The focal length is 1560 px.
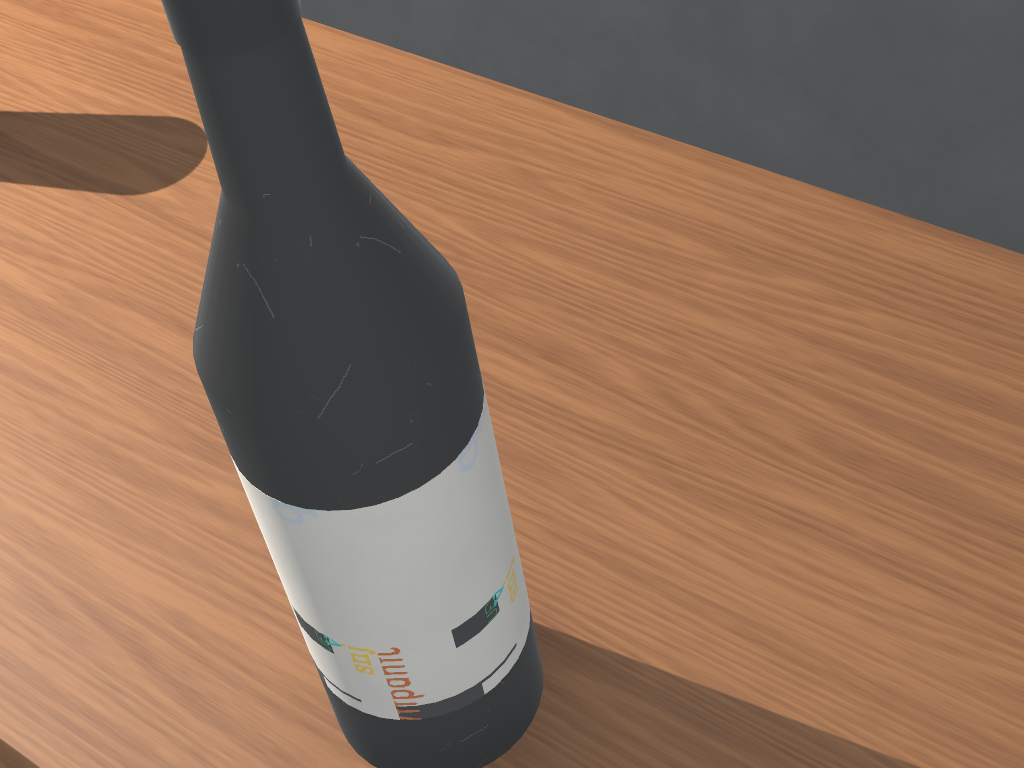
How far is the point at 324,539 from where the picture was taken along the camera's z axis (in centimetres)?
44.0

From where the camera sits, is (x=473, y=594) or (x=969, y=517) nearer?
(x=473, y=594)

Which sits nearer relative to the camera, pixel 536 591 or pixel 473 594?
pixel 473 594

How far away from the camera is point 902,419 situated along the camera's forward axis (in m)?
0.62

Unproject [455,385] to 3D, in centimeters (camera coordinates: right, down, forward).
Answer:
(-1.5, 0.0, 42.3)

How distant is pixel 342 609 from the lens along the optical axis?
1.529ft

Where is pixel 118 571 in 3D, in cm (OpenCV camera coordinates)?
(-15.6, 7.4, 61.9)

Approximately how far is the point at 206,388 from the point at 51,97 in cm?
49.1

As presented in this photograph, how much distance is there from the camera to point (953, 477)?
23.51 inches

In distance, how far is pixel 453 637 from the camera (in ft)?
1.58

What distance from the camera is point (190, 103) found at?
2.726 ft

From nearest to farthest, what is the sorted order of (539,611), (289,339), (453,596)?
(289,339) < (453,596) < (539,611)

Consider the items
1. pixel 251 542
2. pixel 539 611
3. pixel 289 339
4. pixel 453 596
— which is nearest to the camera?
pixel 289 339

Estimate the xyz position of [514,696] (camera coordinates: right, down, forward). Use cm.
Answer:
(0.1, 10.5, 52.7)

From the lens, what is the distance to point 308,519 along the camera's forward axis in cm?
43.5

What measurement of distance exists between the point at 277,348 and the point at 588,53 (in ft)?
2.47

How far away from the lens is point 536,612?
58.0 centimetres

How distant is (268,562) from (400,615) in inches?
6.24

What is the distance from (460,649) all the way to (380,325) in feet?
0.44

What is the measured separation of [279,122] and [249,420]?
0.09 m

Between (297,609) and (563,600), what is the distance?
12.7 cm

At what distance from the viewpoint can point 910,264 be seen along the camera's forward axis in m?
0.68

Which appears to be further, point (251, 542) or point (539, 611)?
point (251, 542)
